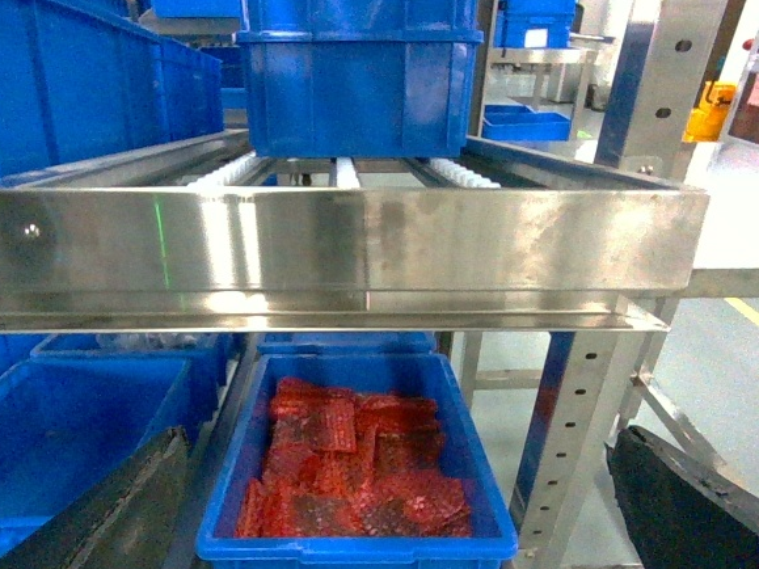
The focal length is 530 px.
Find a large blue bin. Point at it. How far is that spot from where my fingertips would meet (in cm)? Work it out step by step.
Where the fingertips would meet: pixel (394, 442), depth ≈ 10.1 cm
Large blue bin: pixel (329, 95), depth ≈ 76.7 cm
Forward = object depth − fingertip depth = 76.7 − 10.1 = 66.6 cm
Right of the fingertips ≈ -3.5 cm
Down from the fingertips ≈ -35.7 cm
Distance = √(forward² + right² + down²) = √(66.6² + (-3.5)² + (-35.7)²) = 75.6 cm
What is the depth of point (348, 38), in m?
0.729
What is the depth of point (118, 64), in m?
0.638
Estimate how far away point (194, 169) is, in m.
0.757
